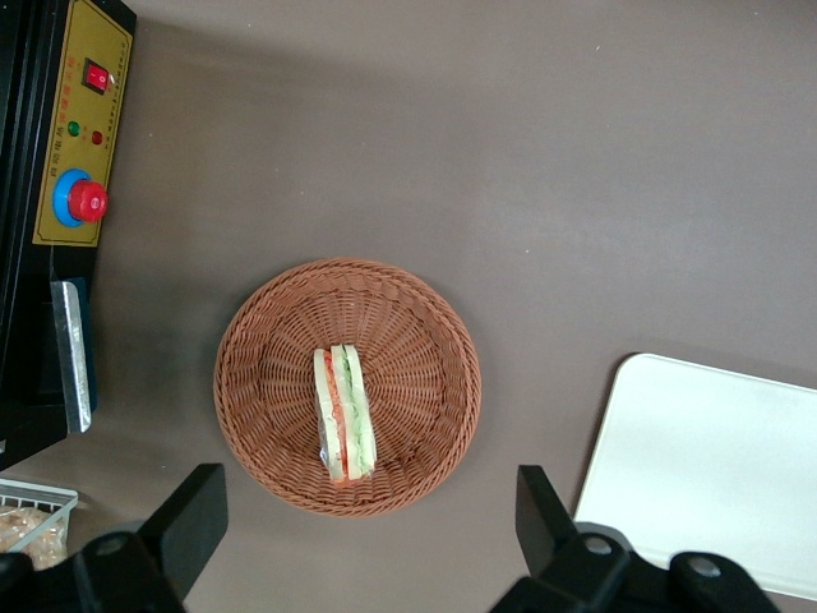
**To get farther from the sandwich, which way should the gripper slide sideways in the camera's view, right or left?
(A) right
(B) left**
A

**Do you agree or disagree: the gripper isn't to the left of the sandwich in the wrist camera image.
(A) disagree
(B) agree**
B

